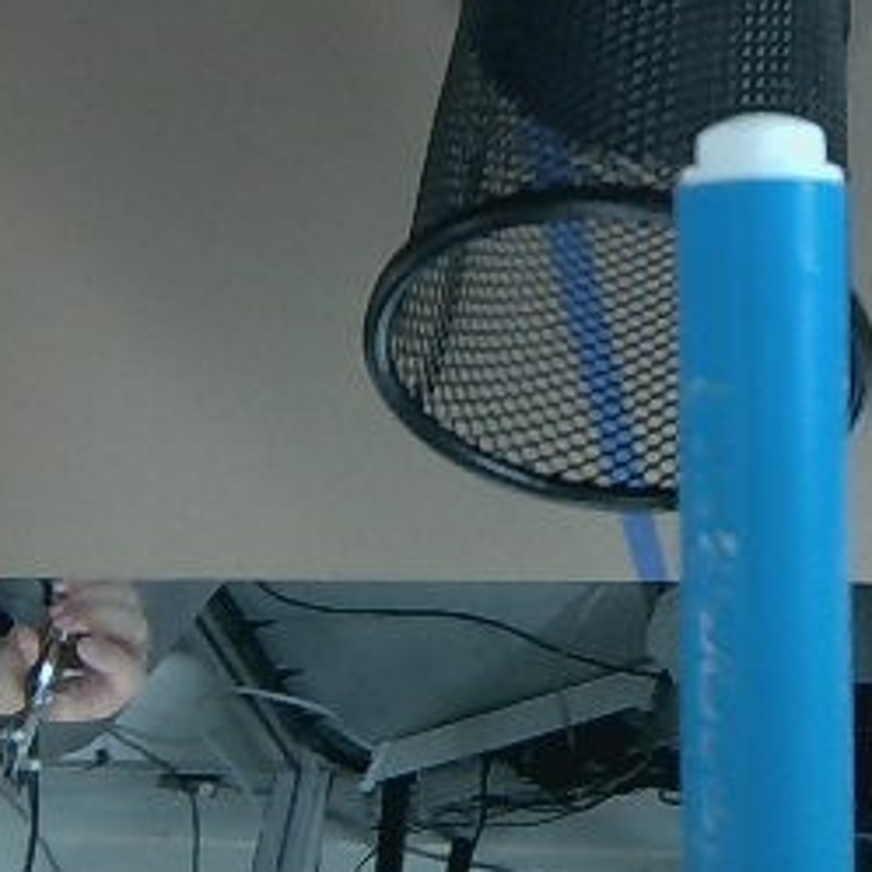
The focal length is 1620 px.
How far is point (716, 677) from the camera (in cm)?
12.6
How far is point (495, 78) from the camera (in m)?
0.291
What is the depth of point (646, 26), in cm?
28.7
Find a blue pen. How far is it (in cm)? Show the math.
Position in the image: (758, 194)
Endpoints: (683, 603), (844, 601)
Apparent span = √((844 − 683)² + (603 − 601)²) = 161 px
Real span ≈ 1.3 cm
Depth = focal length × real span ÷ apparent span = 1620 × 1.3 ÷ 161 = 13.1 cm
